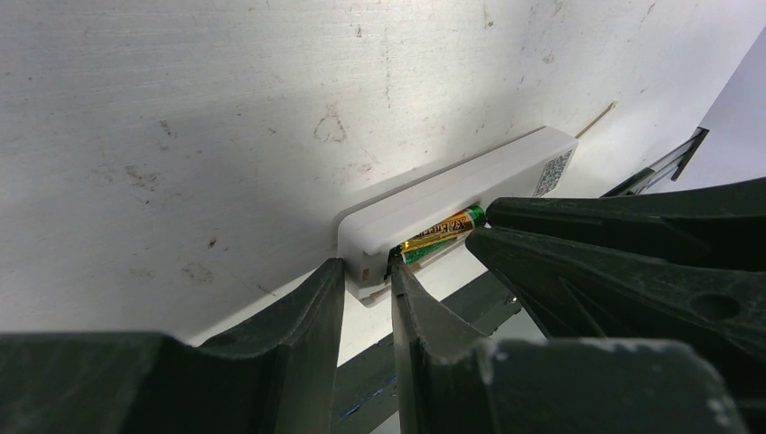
### From the tips of the fingers, how far is it to the remote control near 434,194? In cm, please. A rough figure will do. Just the number.
4

